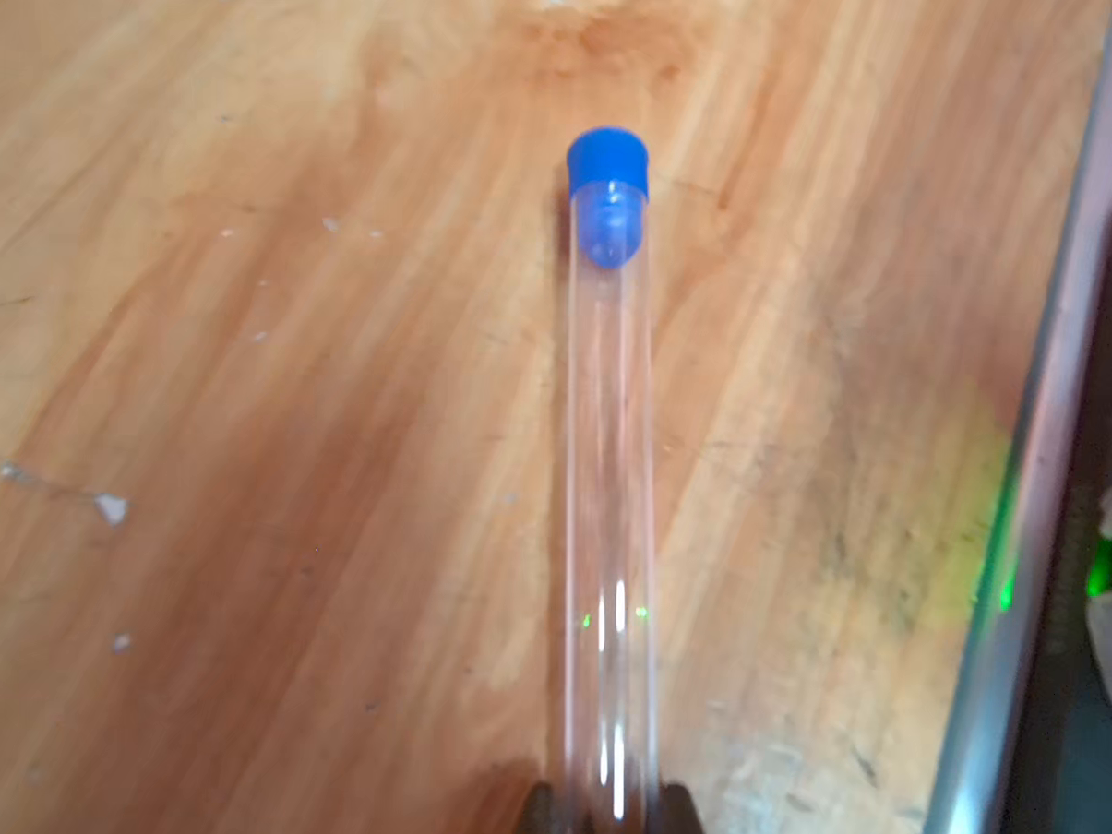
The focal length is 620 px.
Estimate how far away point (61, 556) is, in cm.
10.3
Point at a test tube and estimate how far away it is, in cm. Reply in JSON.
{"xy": [613, 744], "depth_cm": 9.9}
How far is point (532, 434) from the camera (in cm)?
11.7
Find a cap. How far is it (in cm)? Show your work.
Location: (594, 156)
Opposite edges: (567, 161), (648, 161)
Apparent span = 648 - 567 = 81 px
Actual span ≈ 1.6 cm
Distance from the camera = focal length · actual span / apparent span = 620 · 1.6 / 81 = 12.2 cm
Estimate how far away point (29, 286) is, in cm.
11.5
